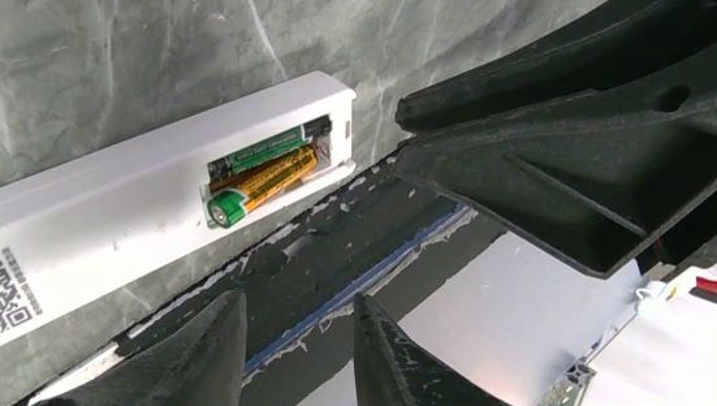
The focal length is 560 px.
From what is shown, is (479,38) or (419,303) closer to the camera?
(479,38)

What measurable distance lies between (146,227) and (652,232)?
150 millimetres

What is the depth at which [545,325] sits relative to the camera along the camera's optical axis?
1.753ft

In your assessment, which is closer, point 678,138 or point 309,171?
point 678,138

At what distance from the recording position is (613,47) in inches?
7.28

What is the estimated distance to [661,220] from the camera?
0.565ft

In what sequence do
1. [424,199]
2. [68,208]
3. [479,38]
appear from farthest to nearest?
[424,199]
[479,38]
[68,208]

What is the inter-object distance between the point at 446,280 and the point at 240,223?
187 mm

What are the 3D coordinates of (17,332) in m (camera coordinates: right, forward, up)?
(-0.093, 0.144, -0.035)

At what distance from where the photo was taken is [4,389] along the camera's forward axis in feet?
0.573

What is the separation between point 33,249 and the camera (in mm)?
136

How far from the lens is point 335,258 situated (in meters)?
0.261

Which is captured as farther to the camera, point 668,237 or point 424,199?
point 424,199

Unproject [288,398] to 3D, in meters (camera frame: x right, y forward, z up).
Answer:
(-0.037, 0.285, -0.102)

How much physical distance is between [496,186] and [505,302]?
0.860ft

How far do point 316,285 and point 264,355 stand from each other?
4.1cm

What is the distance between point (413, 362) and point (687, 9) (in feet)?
0.483

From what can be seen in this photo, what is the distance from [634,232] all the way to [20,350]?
0.656 feet

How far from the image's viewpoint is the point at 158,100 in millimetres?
165

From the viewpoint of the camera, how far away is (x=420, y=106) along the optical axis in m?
0.204

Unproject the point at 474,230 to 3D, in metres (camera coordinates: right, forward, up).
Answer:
(0.066, 0.330, -0.017)

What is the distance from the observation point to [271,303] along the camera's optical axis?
0.246 metres

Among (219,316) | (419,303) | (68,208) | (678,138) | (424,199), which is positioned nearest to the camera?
(219,316)
